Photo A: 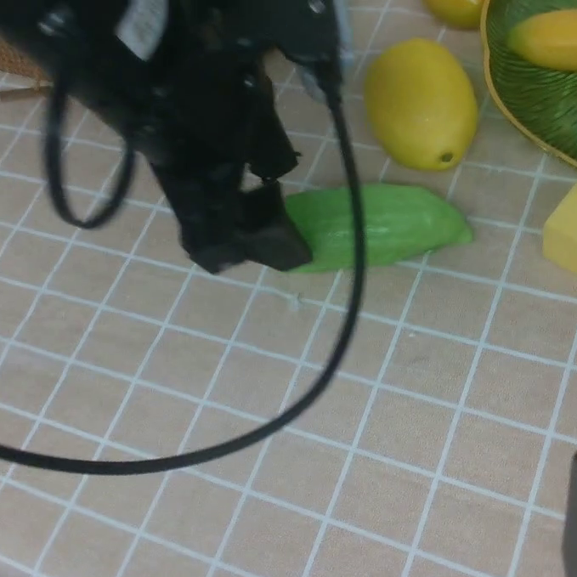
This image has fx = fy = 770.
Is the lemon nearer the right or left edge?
Right

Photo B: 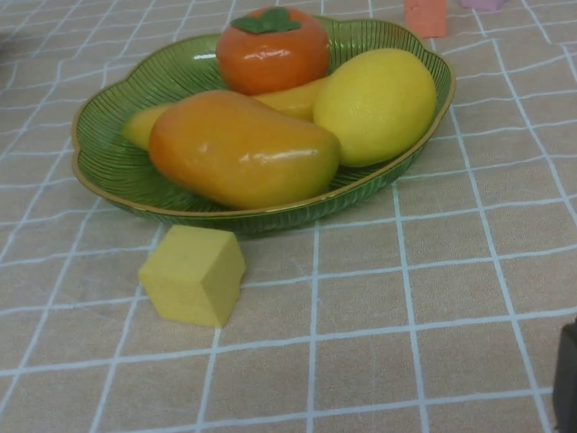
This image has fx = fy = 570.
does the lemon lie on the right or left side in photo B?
Right

